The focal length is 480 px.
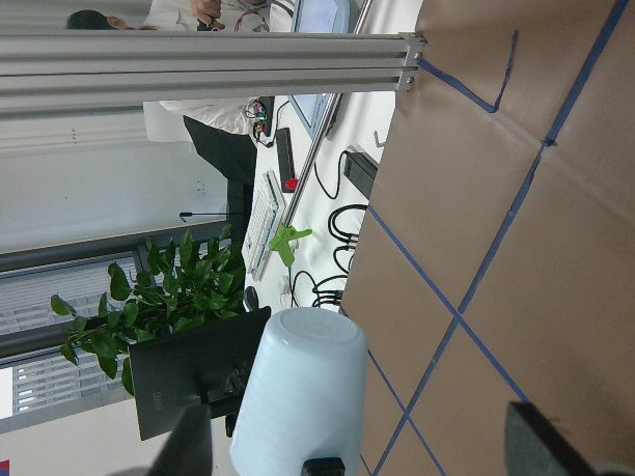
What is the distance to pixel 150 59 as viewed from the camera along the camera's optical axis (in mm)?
461

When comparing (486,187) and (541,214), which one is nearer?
(541,214)

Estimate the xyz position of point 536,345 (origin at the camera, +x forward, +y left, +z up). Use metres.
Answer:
(0.508, -0.232, -0.114)

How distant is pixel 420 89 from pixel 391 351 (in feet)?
1.338

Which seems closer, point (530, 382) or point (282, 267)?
point (530, 382)

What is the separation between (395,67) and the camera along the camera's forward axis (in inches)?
22.90

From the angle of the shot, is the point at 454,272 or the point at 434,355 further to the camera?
the point at 434,355

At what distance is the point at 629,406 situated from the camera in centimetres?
42.4

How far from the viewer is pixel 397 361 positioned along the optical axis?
2.516ft

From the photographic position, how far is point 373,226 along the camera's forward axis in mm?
768

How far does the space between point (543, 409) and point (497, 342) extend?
8.3 centimetres

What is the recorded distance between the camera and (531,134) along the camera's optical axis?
18.51 inches

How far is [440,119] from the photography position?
58.5 centimetres

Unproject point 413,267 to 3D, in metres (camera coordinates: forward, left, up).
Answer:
(0.687, -0.137, -0.041)

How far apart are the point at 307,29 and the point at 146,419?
39.23 inches

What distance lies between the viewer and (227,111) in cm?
160.4

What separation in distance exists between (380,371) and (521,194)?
1.455 feet

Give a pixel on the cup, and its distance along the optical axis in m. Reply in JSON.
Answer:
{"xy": [298, 397], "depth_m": 0.257}
